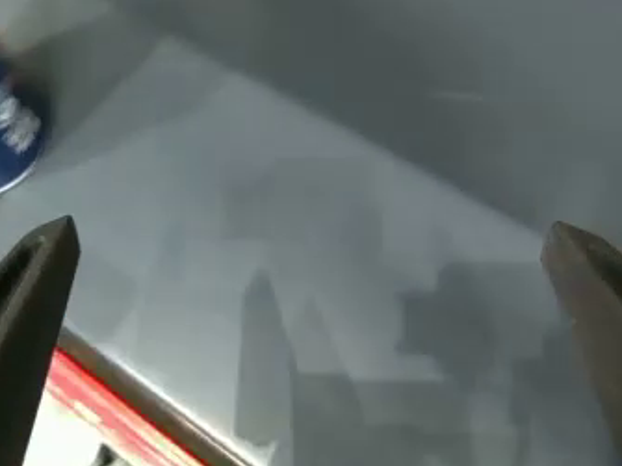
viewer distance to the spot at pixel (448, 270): 0.26m
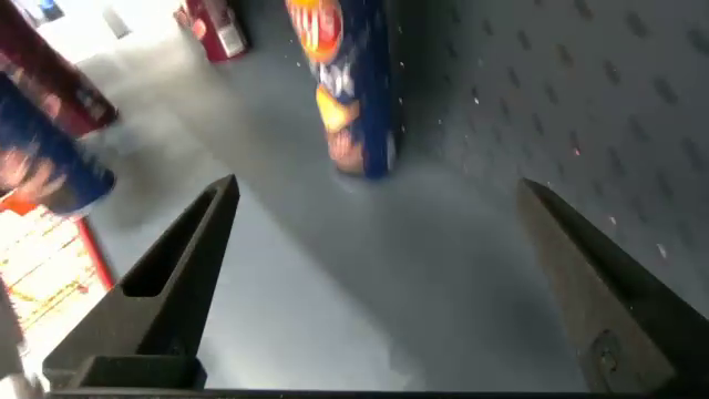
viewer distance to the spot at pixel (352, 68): 0.25m
